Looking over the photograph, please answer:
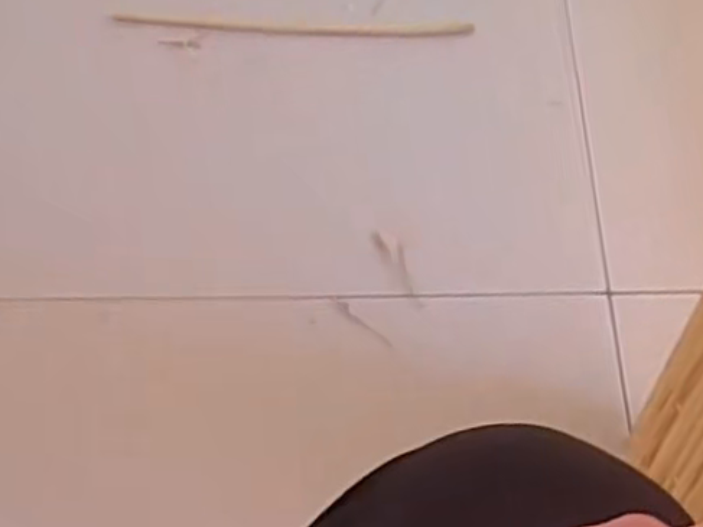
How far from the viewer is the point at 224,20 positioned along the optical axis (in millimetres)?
865

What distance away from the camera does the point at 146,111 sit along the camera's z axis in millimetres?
792

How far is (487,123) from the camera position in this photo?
826mm

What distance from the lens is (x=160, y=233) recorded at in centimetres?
75.1

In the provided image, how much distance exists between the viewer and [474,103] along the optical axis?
0.832 metres

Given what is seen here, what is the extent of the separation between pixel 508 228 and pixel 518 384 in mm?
136

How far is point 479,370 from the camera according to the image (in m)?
0.739

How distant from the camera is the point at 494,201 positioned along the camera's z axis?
31.35 inches

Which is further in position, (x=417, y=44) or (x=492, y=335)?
(x=417, y=44)

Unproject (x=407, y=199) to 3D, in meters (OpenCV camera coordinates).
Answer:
(0.048, -0.054, 0.791)

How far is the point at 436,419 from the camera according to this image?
729mm

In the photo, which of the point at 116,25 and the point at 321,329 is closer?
the point at 321,329

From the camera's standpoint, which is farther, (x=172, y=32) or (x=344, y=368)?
(x=172, y=32)

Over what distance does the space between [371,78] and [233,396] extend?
30.5cm

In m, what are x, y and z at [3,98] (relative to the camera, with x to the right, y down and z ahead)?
(-0.294, -0.139, 0.794)

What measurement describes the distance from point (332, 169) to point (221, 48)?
0.161 m

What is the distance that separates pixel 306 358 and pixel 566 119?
319 mm

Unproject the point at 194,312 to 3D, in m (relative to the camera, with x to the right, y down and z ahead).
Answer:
(-0.125, 0.039, 0.744)

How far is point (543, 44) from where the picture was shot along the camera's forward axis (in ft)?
2.801

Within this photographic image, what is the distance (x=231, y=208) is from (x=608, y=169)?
327 millimetres

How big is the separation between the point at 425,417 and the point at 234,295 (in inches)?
7.12
